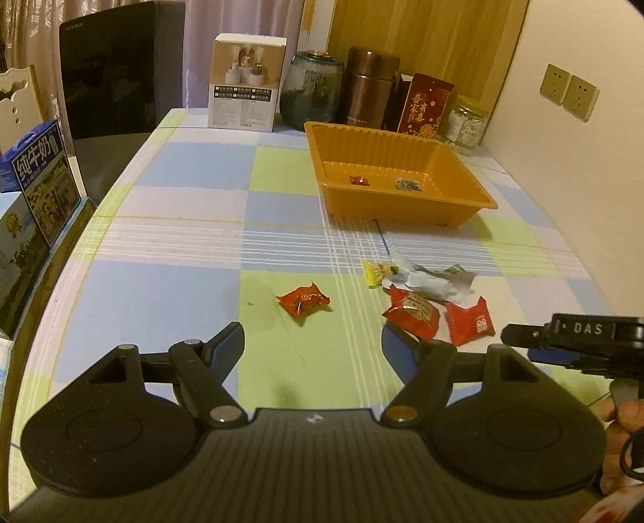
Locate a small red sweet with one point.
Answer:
(359,180)

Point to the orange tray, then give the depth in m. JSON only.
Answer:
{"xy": [402, 209], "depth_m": 0.380}

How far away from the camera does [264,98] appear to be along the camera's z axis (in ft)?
1.65

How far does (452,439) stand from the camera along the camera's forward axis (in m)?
0.05

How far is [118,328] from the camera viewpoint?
0.738 ft

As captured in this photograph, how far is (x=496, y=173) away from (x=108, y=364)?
2.613ft

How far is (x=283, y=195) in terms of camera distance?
40.9cm

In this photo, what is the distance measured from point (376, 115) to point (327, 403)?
570 mm

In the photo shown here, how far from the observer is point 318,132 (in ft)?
1.55

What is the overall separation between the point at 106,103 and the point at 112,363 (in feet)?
2.77

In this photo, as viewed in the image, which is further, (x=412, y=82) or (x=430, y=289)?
(x=412, y=82)

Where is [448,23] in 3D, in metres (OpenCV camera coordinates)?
(0.318, -0.547, 0.499)

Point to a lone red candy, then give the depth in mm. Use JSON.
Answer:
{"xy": [303, 300], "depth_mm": 267}

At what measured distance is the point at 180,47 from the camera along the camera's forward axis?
2.330ft

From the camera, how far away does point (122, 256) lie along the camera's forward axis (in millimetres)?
282

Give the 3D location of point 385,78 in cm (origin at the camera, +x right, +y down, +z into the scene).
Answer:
(14.5, -35.8, 52.6)

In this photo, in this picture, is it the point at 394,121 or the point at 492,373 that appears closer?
the point at 492,373

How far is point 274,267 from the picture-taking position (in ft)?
1.03

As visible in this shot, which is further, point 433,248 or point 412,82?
point 412,82

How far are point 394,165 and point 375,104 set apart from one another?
6.30 inches
